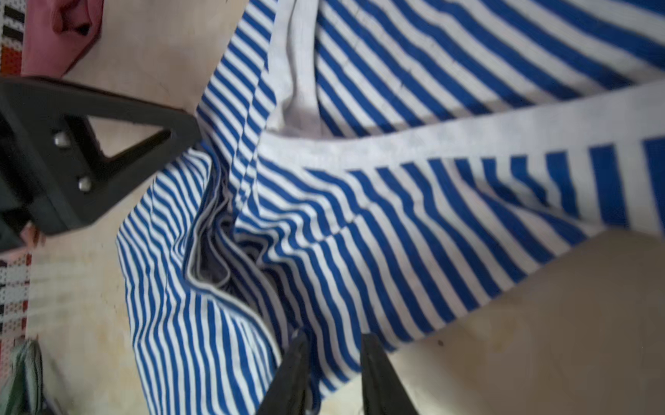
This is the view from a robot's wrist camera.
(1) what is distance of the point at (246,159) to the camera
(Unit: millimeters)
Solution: 156 mm.
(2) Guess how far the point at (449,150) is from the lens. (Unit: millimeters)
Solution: 97 mm.
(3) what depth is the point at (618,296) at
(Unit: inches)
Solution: 3.2 in.
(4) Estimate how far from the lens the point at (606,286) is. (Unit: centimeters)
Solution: 8.2 cm.
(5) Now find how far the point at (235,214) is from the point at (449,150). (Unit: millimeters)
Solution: 123 mm.
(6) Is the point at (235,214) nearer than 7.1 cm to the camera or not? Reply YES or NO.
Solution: NO.
